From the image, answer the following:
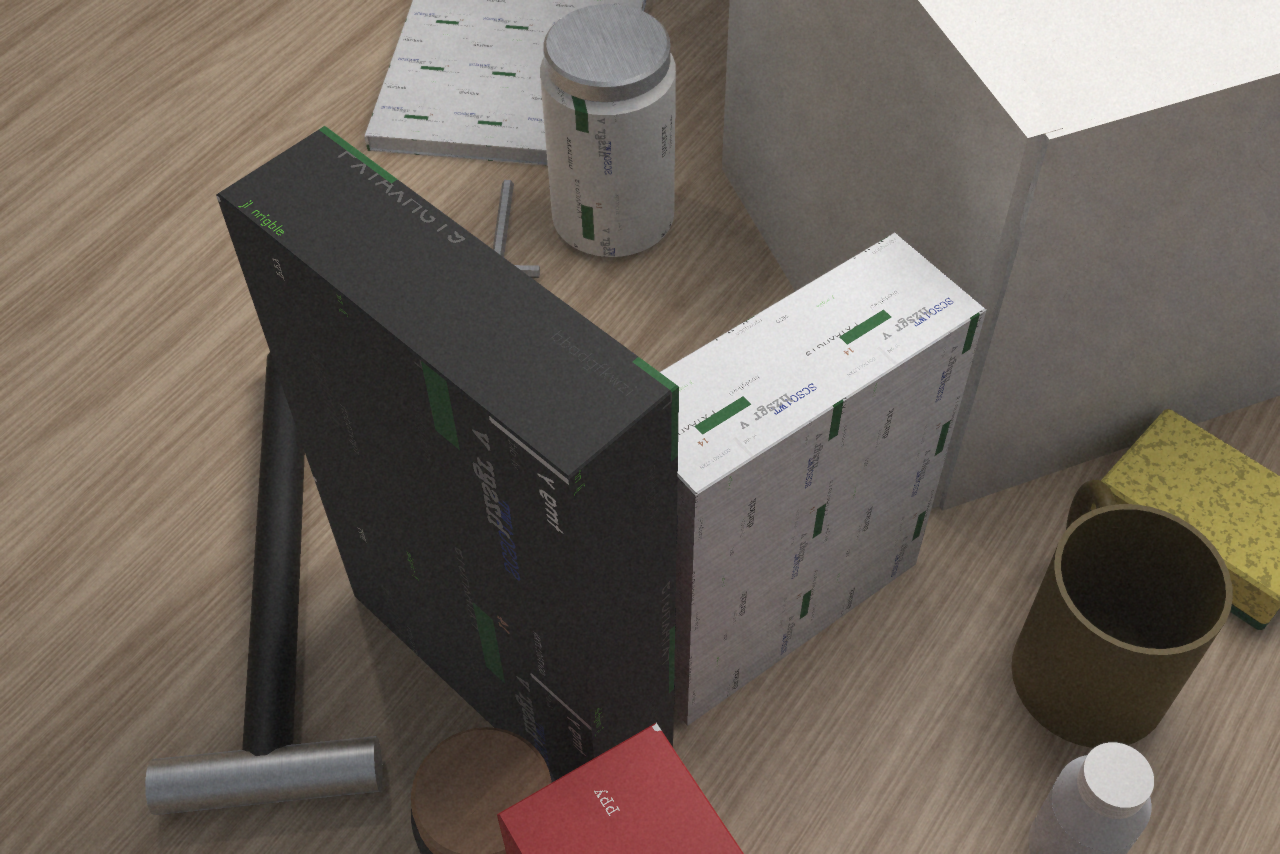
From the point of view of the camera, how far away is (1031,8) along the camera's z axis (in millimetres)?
636

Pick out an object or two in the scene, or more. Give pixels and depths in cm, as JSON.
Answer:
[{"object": "hex key", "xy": [503, 227], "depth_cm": 93.6}, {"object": "box", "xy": [810, 460], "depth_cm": 60.8}]

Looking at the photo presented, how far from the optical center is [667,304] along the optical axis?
90.4cm

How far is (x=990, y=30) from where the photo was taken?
627 millimetres

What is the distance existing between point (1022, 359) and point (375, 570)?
0.339 meters

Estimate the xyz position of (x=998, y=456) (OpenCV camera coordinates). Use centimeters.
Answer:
(19.6, 1.6, 78.4)

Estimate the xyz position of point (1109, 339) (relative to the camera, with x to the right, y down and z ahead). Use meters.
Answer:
(0.239, -0.045, 0.730)

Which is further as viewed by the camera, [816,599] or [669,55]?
[669,55]

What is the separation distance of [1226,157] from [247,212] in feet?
1.396

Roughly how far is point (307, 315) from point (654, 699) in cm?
23.7

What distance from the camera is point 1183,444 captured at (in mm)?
793

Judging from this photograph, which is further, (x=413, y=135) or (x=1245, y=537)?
(x=413, y=135)

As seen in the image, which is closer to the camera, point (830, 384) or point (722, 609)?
point (830, 384)

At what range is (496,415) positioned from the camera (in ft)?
1.553

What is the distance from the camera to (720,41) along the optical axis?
1056mm

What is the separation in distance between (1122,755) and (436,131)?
60.6cm

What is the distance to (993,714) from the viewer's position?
0.736 metres

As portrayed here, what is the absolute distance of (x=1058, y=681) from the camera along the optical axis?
0.696 metres
